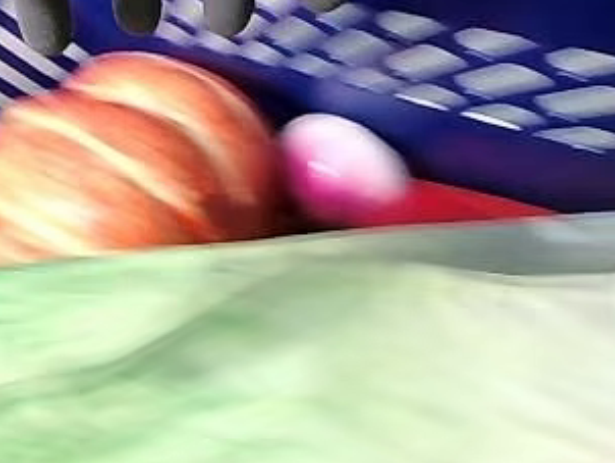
1. I'd like the distance from the camera to the point at (605,141). In metres, please.
~0.25 m
2. How far is the point at (208,158) away from the point at (605,141)? In metres, please.
~0.15 m
3. How much distance separates the camera from the point at (434,147)? In metres, please.
~0.31 m
4. Which has the larger distance to the camera, the point at (414,439) or the point at (442,58)?
the point at (442,58)
5. Quick one: depth of the point at (208,158)? In metres, please.
~0.29 m
